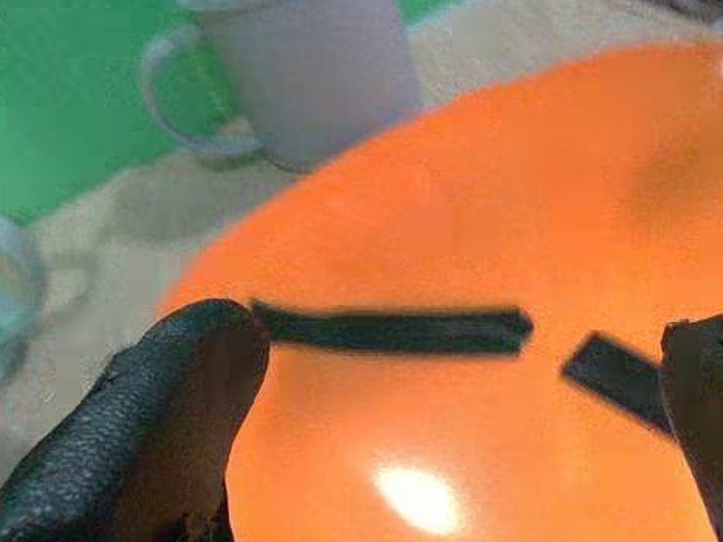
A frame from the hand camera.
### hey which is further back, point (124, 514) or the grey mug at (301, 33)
The grey mug at (301, 33) is deeper.

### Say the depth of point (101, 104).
I'd say 12.4 inches.

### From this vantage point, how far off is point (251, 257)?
Depth: 9.3 inches.

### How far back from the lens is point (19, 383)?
10.0 inches or so.

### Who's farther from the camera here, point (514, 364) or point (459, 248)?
Point (459, 248), by depth.

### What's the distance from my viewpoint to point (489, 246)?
The depth is 8.3 inches.

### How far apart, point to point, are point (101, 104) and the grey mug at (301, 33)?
It comes to 5.3 inches.

